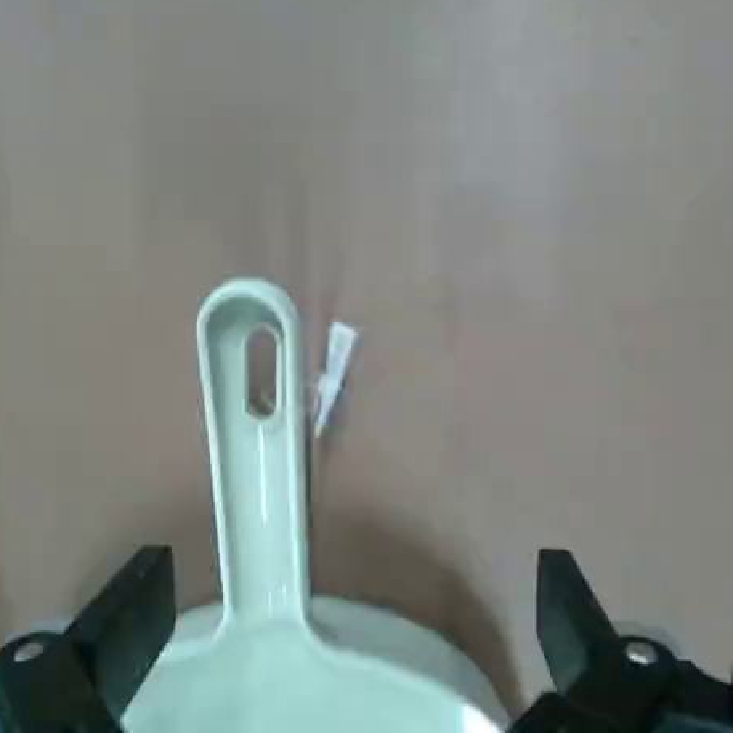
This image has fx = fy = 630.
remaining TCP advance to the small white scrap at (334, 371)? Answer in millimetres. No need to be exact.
131
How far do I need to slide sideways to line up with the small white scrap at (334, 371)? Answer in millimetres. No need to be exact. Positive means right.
-20
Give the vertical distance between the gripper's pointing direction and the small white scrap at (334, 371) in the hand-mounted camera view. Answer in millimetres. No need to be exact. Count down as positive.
-28
